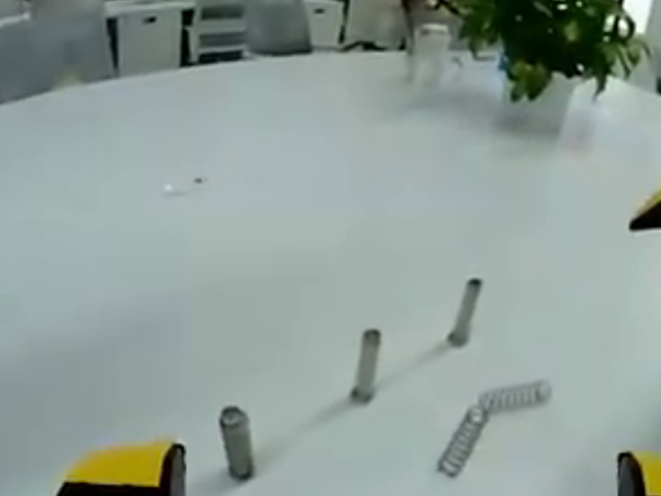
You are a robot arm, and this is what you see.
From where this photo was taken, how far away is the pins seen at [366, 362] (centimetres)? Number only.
29.5
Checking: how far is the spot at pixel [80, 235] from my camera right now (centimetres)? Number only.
45.8
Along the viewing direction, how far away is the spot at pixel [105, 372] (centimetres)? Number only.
31.8
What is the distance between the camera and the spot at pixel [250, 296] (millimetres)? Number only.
401
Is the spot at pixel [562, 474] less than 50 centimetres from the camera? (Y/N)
Y
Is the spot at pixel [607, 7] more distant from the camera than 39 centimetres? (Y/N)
Y
